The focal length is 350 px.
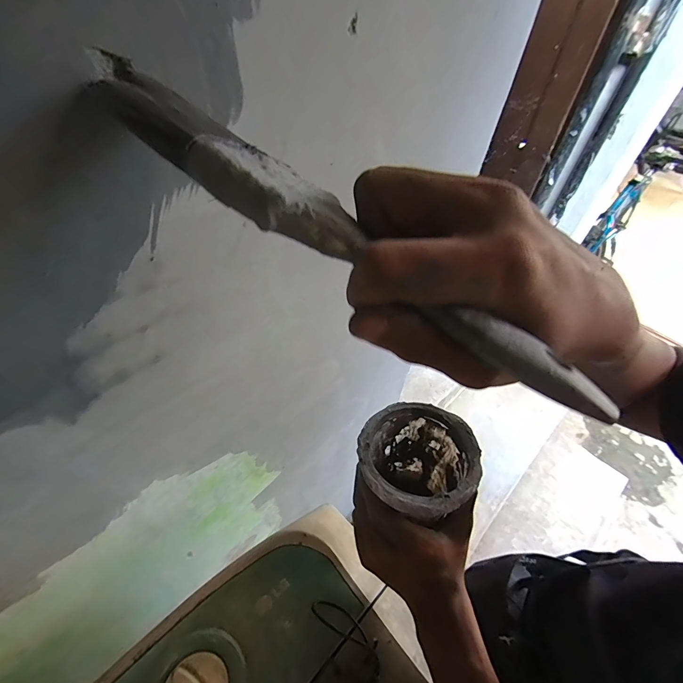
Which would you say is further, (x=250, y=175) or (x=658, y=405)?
(x=658, y=405)

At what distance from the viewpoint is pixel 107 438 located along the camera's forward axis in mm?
279

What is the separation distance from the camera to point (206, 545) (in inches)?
20.99

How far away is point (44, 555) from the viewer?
0.993ft

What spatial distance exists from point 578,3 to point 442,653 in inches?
53.66

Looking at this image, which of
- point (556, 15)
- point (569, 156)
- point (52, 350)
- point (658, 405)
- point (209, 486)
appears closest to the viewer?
point (52, 350)

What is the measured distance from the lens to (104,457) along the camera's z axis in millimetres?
288

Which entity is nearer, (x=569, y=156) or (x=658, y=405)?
(x=658, y=405)

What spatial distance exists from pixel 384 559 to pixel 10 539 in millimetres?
291

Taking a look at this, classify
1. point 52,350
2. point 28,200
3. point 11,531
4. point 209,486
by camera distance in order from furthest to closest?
1. point 209,486
2. point 11,531
3. point 52,350
4. point 28,200

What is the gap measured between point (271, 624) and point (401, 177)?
1.196 ft

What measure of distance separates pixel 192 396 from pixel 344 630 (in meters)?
0.251

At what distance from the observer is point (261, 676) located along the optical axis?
29.2 cm

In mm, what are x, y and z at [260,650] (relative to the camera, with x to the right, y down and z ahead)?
(-68, 261, 298)

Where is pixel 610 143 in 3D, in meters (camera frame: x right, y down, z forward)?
(0.819, -0.601, 1.077)

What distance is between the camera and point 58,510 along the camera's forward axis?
28.4cm

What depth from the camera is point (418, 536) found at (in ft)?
0.906

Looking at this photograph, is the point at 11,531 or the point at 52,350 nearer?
the point at 52,350

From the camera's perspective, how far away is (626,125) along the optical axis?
40.30 inches

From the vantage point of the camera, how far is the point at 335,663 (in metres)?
0.305

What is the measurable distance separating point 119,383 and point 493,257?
10.33 inches

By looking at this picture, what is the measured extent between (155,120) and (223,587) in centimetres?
34.1

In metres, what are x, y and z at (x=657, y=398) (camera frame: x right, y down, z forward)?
(0.261, 0.047, 0.293)
